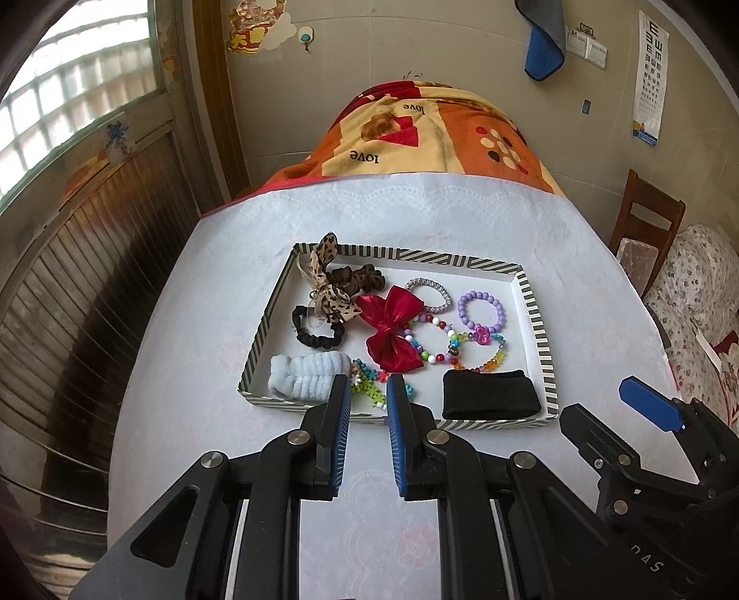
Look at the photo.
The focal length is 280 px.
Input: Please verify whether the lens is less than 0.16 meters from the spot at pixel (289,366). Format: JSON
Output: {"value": false}
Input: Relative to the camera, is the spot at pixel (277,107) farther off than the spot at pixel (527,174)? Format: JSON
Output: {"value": true}
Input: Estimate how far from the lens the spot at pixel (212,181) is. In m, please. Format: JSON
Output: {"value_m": 0.638}
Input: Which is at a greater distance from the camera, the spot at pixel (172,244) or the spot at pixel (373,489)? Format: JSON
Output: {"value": "spot at pixel (172,244)"}
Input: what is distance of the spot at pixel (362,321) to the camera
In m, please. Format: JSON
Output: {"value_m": 0.349}
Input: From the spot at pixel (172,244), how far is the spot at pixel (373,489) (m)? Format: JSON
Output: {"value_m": 0.618}
